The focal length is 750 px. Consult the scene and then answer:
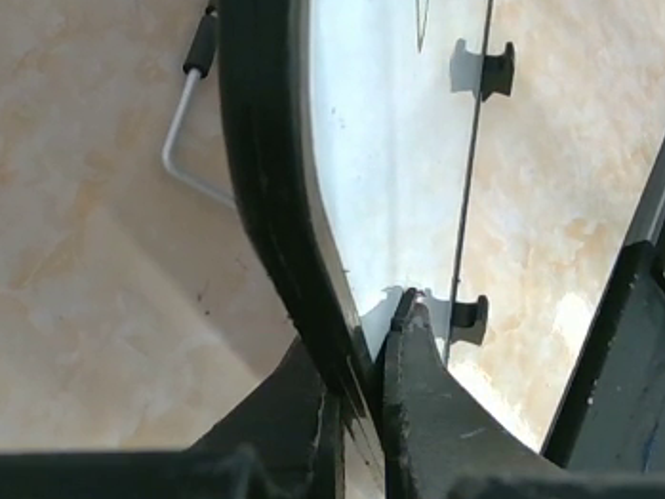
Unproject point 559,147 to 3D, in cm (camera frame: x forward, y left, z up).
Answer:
(47.8, -14.8, 6.7)

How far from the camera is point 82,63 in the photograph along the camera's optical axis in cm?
27.3

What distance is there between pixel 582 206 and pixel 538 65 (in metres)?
0.098

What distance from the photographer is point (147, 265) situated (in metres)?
0.273

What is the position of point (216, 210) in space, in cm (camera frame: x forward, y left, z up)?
(29.7, 4.6, 1.6)

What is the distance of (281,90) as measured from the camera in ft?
0.219

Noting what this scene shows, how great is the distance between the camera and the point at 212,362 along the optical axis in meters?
0.282

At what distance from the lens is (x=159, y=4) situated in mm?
299

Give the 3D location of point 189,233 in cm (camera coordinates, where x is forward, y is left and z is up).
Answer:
(28.7, 5.4, 0.6)

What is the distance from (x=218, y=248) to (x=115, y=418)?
75 mm

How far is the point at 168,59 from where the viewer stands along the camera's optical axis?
297 mm

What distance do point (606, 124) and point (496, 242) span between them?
0.595 ft

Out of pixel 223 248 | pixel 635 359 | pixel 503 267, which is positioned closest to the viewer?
pixel 223 248

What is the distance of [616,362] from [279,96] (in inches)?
17.31

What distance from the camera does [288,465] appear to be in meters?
0.074

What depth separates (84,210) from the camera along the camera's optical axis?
26.2cm

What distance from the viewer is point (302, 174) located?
0.233 ft

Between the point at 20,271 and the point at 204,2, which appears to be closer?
the point at 20,271

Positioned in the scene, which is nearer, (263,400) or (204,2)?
(263,400)

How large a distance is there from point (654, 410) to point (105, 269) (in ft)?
1.210

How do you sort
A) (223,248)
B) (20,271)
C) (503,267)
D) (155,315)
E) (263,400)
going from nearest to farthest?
(263,400) → (20,271) → (155,315) → (223,248) → (503,267)

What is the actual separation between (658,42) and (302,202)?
0.643 meters

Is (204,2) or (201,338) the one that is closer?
(201,338)
